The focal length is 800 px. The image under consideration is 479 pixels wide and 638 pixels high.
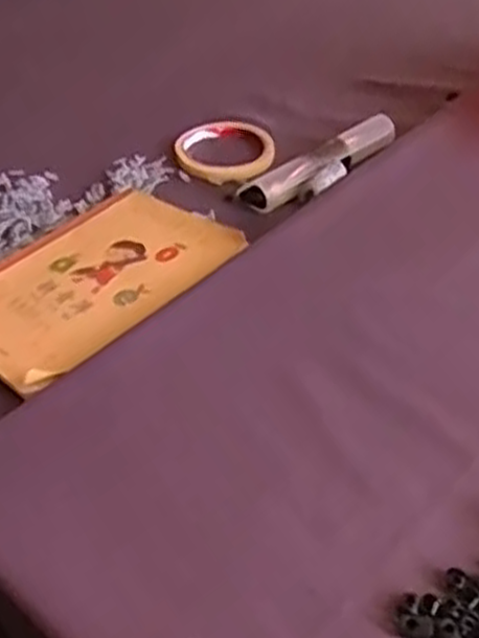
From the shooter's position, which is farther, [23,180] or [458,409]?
[23,180]

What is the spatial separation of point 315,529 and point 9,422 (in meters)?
0.200

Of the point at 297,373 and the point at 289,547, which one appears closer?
the point at 289,547

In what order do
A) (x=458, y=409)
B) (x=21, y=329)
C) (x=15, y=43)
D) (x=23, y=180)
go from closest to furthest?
(x=458, y=409)
(x=21, y=329)
(x=23, y=180)
(x=15, y=43)

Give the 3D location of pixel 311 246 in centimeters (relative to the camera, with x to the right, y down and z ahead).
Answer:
(5.3, -5.3, 59.9)

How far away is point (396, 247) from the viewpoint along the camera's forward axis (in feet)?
1.937

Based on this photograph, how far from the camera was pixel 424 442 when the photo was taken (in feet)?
1.489

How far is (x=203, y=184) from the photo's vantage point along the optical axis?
739 millimetres

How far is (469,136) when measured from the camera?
709mm

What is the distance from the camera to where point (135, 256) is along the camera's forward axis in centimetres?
63.8

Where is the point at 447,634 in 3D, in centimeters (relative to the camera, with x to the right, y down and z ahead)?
(9.5, 14.5, 36.1)

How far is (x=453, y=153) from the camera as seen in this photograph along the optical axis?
0.690 m

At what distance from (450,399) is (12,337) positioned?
30.2cm

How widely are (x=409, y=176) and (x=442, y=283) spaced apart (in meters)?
0.141

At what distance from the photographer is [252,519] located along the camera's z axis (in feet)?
1.401

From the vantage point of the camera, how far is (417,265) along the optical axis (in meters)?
0.576

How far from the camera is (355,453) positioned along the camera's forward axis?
454 millimetres

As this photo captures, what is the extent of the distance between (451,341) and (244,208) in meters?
0.255

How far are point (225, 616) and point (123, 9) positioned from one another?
2.974 feet

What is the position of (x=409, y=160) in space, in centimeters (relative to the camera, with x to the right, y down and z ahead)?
(14.5, -13.4, 69.0)

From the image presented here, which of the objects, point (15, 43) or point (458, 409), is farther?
point (15, 43)

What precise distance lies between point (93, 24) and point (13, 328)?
606 mm

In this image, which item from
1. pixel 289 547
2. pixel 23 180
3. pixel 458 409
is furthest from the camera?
pixel 23 180
